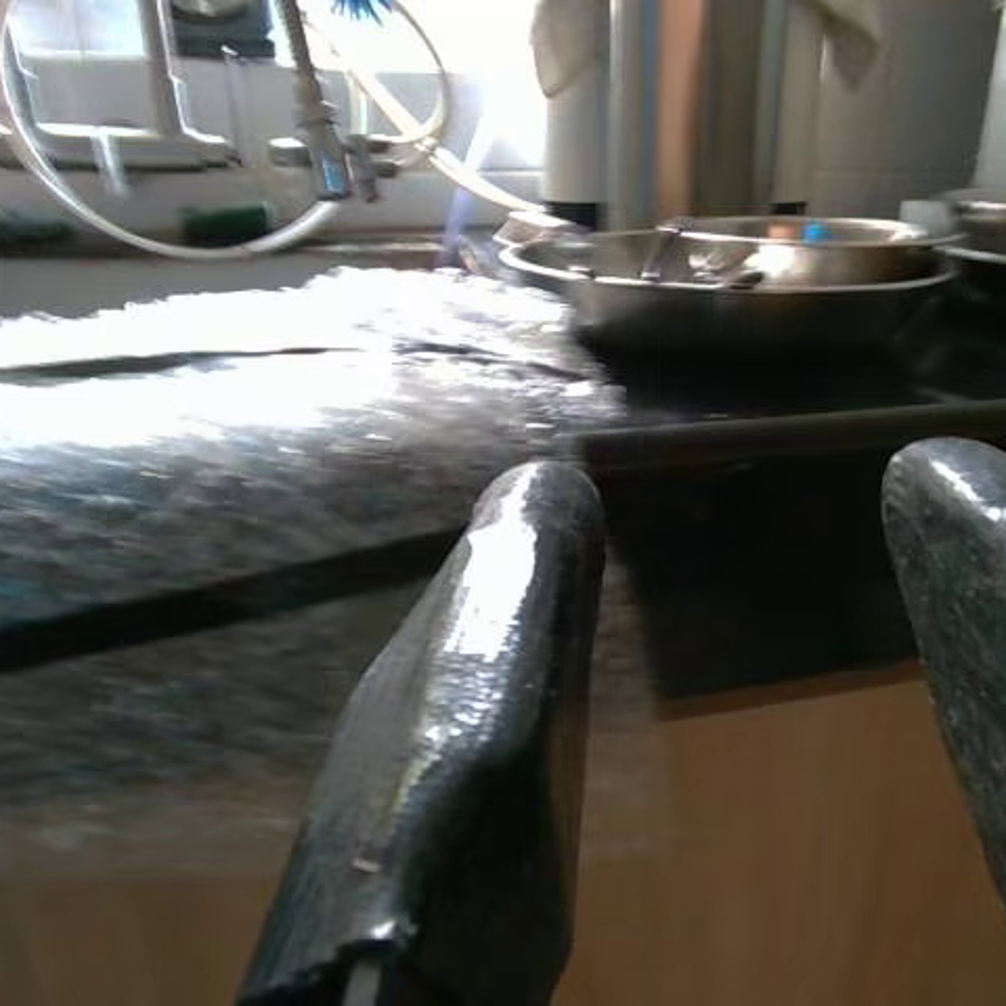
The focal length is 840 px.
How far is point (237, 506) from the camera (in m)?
0.199
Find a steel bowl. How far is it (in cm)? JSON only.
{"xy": [623, 313], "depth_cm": 28.4}
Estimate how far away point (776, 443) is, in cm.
25.1
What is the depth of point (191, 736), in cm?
21.1
